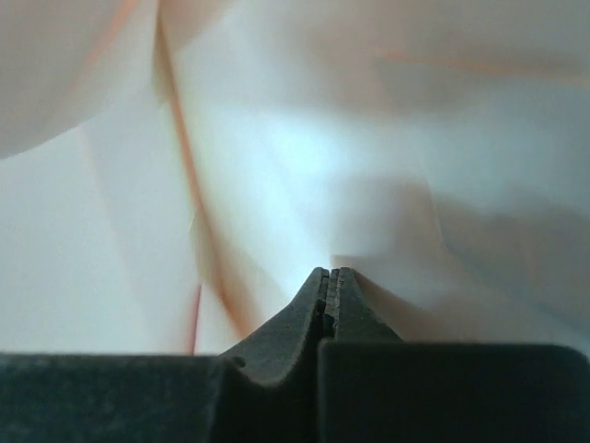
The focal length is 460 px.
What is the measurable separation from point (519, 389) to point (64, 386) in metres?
0.03

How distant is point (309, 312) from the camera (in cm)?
10.2

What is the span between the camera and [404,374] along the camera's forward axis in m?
0.03

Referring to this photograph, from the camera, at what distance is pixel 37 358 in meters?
0.04

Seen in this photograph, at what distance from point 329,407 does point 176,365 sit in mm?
12

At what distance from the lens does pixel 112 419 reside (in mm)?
32

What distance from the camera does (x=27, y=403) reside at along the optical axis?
0.03m

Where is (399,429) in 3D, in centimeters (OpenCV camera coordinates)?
(0.7, 1.4, 2.9)

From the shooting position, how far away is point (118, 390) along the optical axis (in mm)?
33

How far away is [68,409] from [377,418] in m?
0.02

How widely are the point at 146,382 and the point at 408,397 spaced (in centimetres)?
1.8

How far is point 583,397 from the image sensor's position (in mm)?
29

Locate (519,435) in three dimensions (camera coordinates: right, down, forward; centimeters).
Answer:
(1.5, 1.4, 2.8)

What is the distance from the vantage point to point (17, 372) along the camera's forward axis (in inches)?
1.38

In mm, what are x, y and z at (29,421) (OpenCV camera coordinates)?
(-17, 13, 33)

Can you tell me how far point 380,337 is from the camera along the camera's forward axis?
86mm
